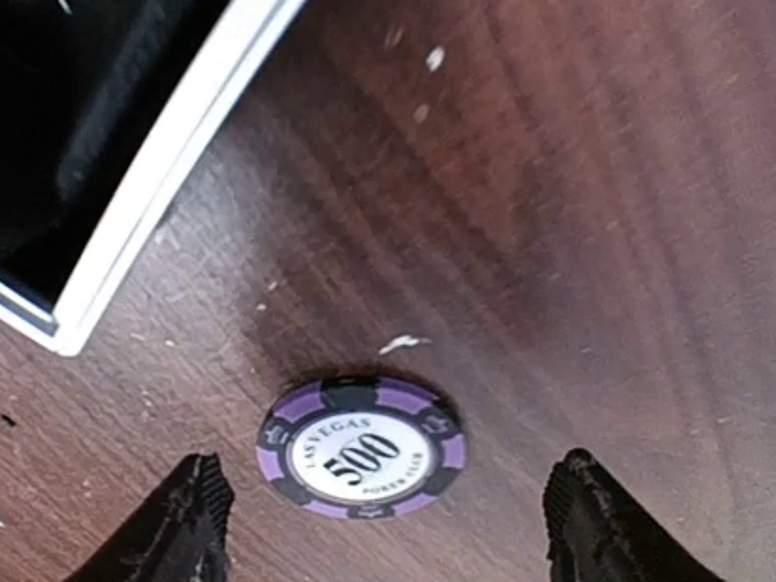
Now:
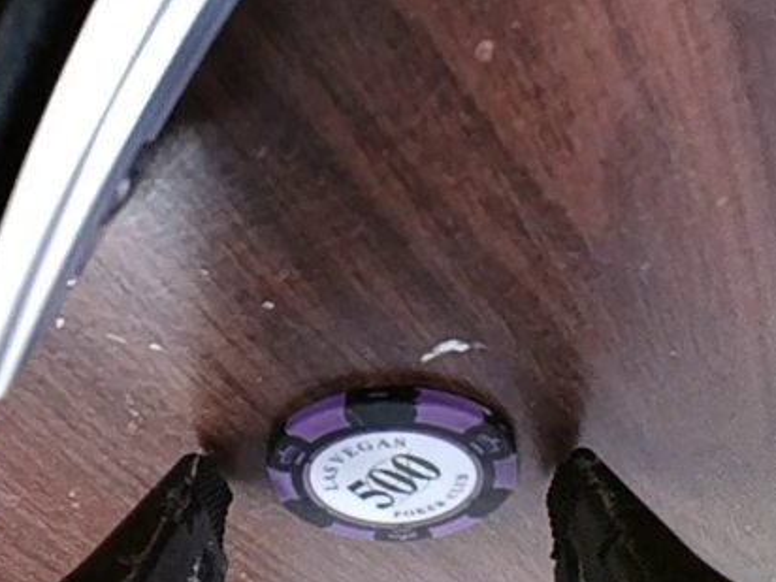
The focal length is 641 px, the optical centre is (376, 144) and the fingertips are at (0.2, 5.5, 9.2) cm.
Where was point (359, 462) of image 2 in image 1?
[332, 441]
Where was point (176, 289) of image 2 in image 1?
[189, 294]
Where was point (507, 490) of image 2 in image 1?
[456, 469]
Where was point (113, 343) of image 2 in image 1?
[135, 341]
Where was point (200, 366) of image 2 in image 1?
[205, 359]
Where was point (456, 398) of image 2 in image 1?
[409, 385]
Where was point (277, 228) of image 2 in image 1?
[269, 245]
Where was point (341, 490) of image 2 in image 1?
[318, 468]
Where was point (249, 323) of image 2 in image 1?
[246, 321]
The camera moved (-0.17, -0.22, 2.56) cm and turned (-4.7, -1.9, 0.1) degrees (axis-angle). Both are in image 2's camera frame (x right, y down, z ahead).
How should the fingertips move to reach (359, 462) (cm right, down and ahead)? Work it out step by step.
In image 1: (332, 441)
Lens distortion: significant, but it mostly cancels in the depth
With the camera's turn undone = (332, 441) rotated by (4.7, 1.9, -0.1) degrees = (355, 379)
Shift in y = 379 - 462 = -83 px
Pixels from centre = 379 - 144 = 235 px
Depth = (focal length * move down - pixels from centre * move ahead) / shift = (641 * (-0.22) - 235 * 2.56) / (-83) = (-141.02 - 601.6) / (-83) = -742.62 / (-83) = 8.9 cm
Right of the camera: about -0.3 cm
Down from the camera: about 4.9 cm
Offset = (right, down, depth) - fingertips = (-0.3, 4.9, 8.9) - (0.2, 5.5, 9.2) = (-0.5, -0.6, -0.3) cm
Between the fingers? yes
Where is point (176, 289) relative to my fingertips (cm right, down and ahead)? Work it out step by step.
In image 1: (189, 294)
Lens distortion: small
With the camera's turn undone = (189, 294) rotated by (4.7, 1.9, -0.1) degrees = (215, 239)
Shift in y = 239 - 289 = -50 px
Pixels from centre = 239 - 144 = 95 px
Depth = (focal length * move down - pixels from centre * move ahead) / shift = (641 * (-0.22) - 95 * 2.56) / (-50) = (-141.02 - 243.2) / (-50) = -384.22 / (-50) = 7.7 cm
Right of the camera = (x - centre x) * depth / focal length = (176 - 376) * 7.7 / 641 = -2.4 cm
Down from the camera = (y - centre y) * depth / focal length = (289 - 144) * 7.7 / 641 = 1.7 cm
Offset = (right, down, depth) - fingertips = (-2.4, 1.7, 7.7) - (0.2, 5.5, 9.2) = (-2.6, -3.8, -1.5) cm
Between the fingers? no
